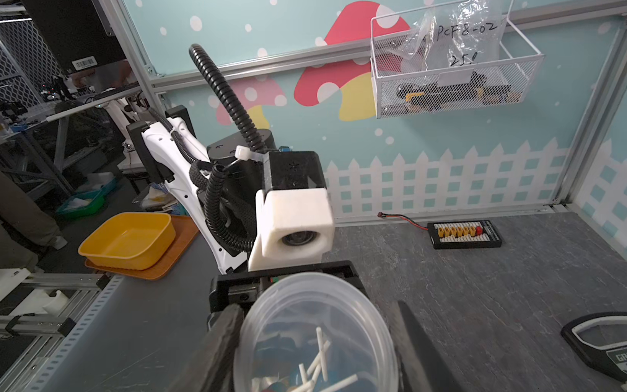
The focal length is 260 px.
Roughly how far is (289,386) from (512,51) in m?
0.615

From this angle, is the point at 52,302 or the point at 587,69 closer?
the point at 587,69

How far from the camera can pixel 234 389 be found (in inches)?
3.30

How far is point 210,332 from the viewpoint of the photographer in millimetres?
81

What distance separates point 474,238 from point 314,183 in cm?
62.6

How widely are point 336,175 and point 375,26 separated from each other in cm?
36.2

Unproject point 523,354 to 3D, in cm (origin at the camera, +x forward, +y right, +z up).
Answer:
(45.0, 34.9, -24.4)

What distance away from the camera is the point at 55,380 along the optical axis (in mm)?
534

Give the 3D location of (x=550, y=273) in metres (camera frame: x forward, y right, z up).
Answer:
(0.545, 0.485, -0.146)

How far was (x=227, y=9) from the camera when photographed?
1.739ft

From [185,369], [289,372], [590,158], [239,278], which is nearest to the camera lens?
[185,369]

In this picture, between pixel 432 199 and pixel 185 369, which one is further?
pixel 432 199

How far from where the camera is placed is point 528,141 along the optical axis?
65.2 cm

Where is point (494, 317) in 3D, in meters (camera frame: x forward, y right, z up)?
(0.500, 0.337, -0.210)

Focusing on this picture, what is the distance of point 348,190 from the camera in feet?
2.550

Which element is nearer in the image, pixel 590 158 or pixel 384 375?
pixel 384 375

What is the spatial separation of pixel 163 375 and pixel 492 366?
592 mm

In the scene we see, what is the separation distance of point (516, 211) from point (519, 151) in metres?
0.152

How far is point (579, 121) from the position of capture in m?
0.612

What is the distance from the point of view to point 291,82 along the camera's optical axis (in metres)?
0.606

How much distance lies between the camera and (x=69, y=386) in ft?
1.710

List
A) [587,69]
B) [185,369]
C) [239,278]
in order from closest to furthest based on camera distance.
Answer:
[185,369] → [239,278] → [587,69]

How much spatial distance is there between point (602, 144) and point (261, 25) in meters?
0.824
